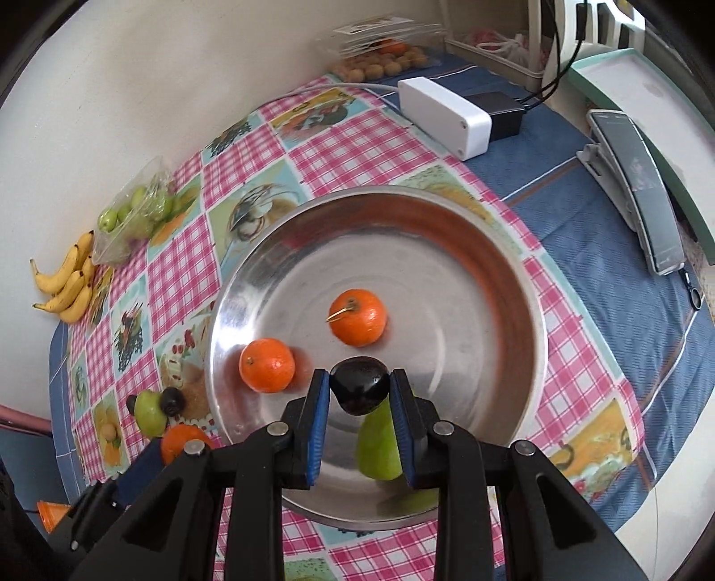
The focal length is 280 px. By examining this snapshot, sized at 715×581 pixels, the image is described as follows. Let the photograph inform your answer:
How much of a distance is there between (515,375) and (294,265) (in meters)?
0.180

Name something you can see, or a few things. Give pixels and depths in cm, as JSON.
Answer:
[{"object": "dark plum", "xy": [360, 385], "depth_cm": 11.6}, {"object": "white box", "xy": [443, 115], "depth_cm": 19.3}, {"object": "bowl", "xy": [402, 210], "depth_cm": 18.8}]

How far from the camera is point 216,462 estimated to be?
0.066 m

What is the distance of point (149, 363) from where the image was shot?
0.244 m

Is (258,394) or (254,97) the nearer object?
(258,394)

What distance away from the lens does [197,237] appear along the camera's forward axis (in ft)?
0.906

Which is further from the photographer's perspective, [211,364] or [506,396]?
[211,364]

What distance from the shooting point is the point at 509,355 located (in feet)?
0.486

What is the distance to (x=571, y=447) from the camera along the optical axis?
0.401 ft

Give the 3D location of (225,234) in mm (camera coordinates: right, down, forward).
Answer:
(-141, -78, 263)

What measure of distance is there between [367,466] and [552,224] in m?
0.223

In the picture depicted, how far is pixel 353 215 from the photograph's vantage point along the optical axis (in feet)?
0.660

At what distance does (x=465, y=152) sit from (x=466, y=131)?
0.93 inches

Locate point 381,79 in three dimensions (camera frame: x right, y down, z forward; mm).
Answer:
(36, -325, 291)

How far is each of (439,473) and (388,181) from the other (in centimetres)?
22.8

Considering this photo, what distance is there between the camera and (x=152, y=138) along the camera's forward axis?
29.6 centimetres

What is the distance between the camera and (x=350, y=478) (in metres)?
0.159

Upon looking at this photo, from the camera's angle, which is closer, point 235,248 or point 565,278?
point 565,278
